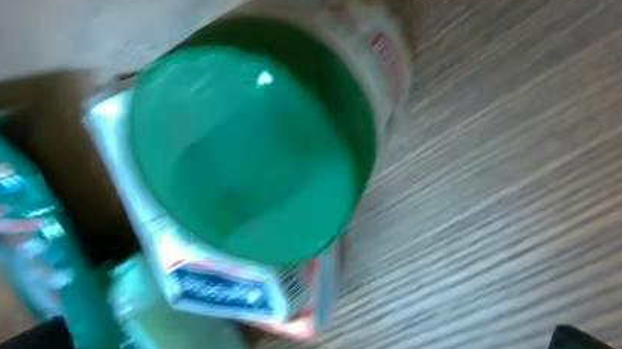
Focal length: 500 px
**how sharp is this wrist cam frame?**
quite blurry overall

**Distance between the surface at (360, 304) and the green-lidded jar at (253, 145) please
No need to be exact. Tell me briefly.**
About 162 millimetres apart.

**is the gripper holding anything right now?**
no, nothing between the fingertips

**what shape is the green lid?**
It's round, like a flat disc.

